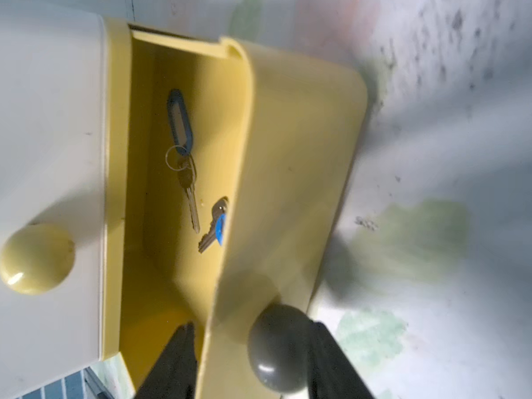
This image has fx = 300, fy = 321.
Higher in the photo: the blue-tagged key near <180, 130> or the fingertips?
The blue-tagged key near <180, 130>
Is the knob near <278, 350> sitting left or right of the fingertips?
Right
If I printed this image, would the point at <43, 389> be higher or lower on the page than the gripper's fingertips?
Lower
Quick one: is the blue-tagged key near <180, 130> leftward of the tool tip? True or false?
True
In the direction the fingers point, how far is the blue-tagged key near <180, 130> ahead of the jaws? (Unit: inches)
5.9 in
